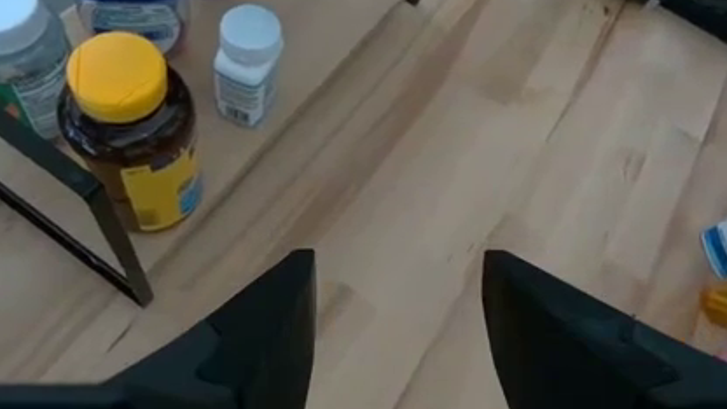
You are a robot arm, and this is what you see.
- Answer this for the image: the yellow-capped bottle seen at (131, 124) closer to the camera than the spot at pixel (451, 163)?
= Yes
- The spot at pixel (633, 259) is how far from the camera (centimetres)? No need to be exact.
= 51
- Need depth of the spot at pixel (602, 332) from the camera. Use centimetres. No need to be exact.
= 7
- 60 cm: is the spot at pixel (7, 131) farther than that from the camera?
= No
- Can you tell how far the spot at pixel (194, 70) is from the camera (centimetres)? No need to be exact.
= 44
